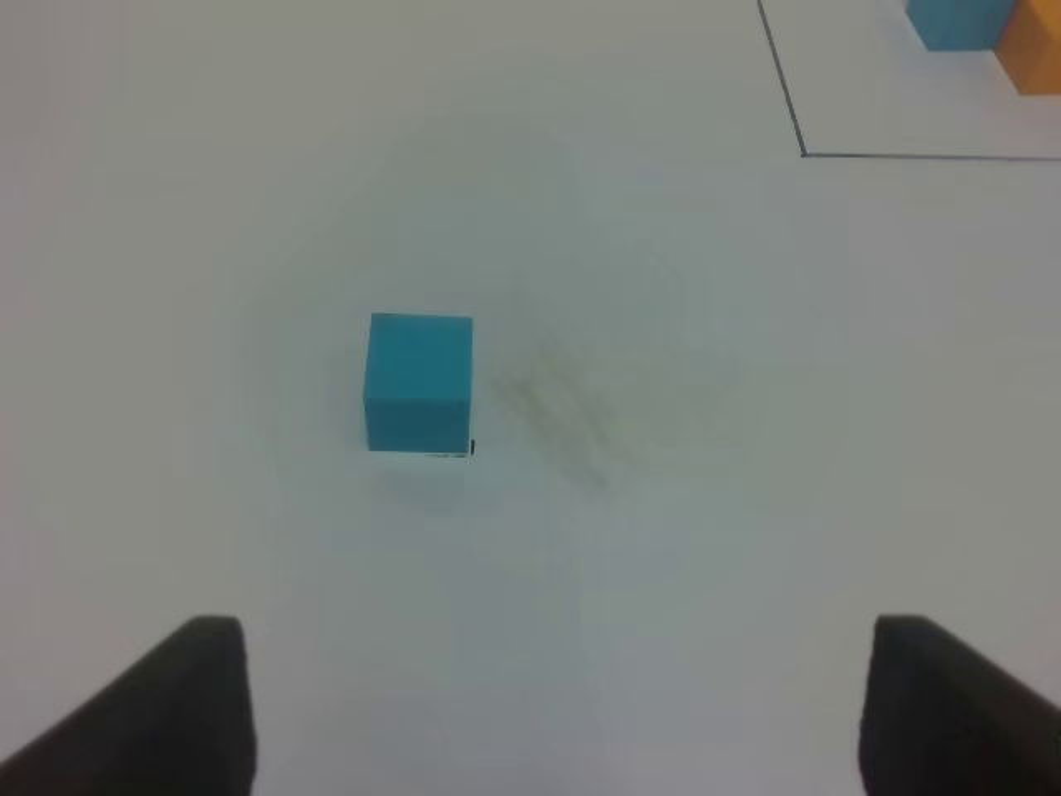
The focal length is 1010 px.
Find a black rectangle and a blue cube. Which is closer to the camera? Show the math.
Black rectangle: pixel (803, 153), depth ~ 51.8 cm
Blue cube: pixel (420, 382), depth ~ 37.9 cm
Depths: 37.9 < 51.8
Closer: blue cube
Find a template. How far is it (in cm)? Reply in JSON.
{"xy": [977, 25], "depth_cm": 56.5}
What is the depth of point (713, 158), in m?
0.512
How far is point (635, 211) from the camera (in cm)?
48.9
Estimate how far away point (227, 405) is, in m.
0.418
